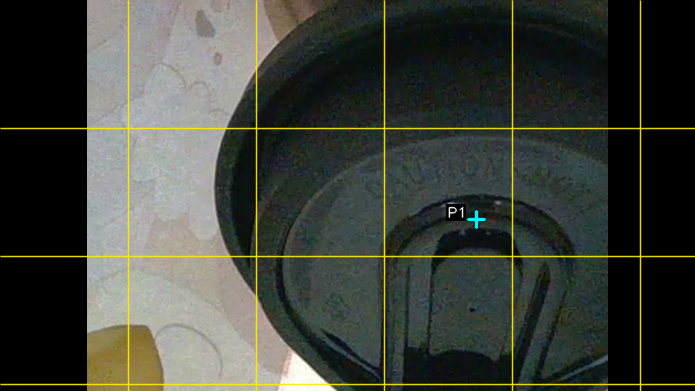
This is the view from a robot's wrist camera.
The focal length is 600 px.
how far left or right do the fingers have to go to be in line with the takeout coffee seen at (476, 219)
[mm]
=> 4 mm right
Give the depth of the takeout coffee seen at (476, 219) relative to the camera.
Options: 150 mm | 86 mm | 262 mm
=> 86 mm
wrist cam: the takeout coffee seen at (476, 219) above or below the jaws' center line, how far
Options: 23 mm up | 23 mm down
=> 23 mm up
